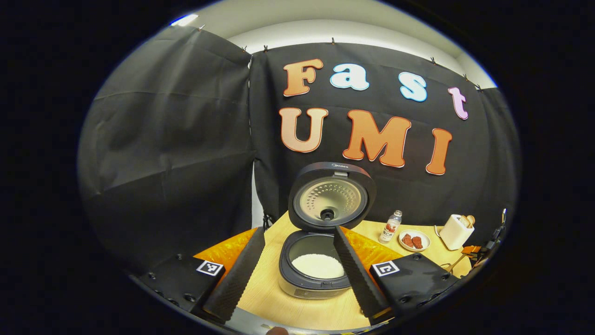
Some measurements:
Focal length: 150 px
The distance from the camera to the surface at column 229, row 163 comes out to 86.6cm.
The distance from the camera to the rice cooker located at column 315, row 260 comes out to 40.6cm.
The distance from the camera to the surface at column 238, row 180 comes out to 97.1cm.
